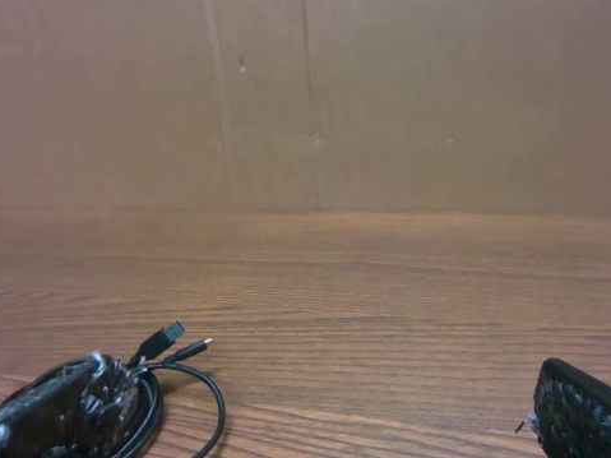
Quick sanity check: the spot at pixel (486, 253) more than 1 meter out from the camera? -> No.
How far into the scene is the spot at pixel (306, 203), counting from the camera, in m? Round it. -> About 0.66 meters.
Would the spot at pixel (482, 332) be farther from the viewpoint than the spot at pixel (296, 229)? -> No.
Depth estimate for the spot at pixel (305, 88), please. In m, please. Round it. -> About 0.58 meters.
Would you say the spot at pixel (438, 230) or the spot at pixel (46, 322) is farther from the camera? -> The spot at pixel (438, 230).
